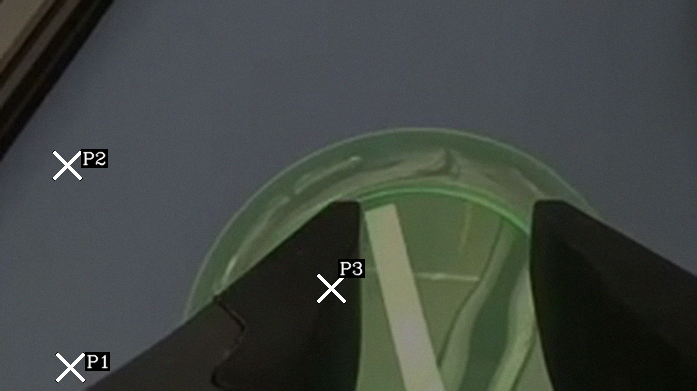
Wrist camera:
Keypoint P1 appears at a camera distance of 31.2 cm.
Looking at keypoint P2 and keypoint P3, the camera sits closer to keypoint P3.
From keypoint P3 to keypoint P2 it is 30.2 cm.
